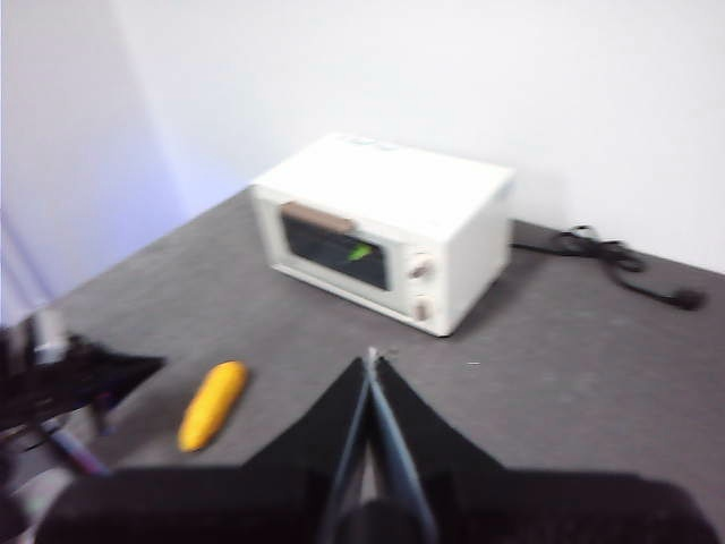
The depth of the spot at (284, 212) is 78.3cm.
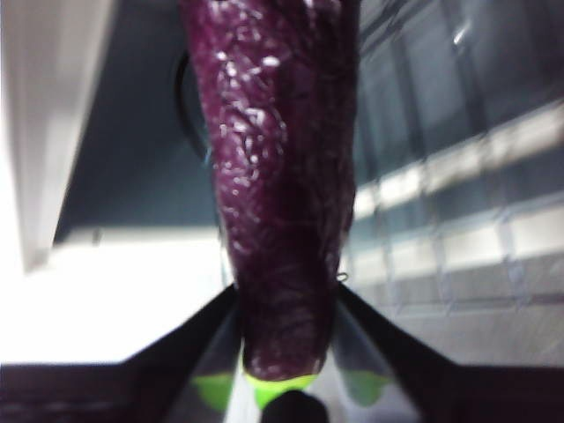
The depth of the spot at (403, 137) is 24.1cm.
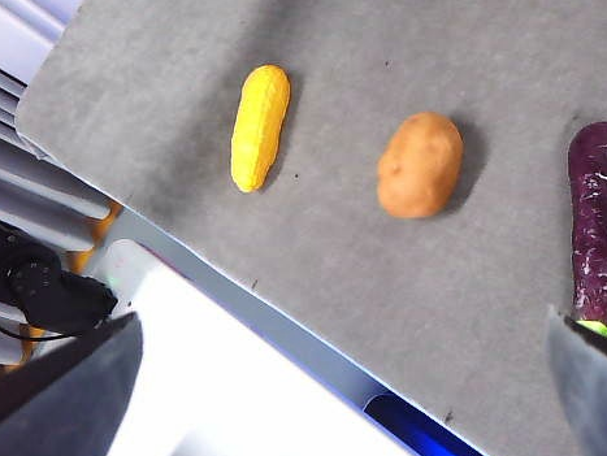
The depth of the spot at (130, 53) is 78.0cm.
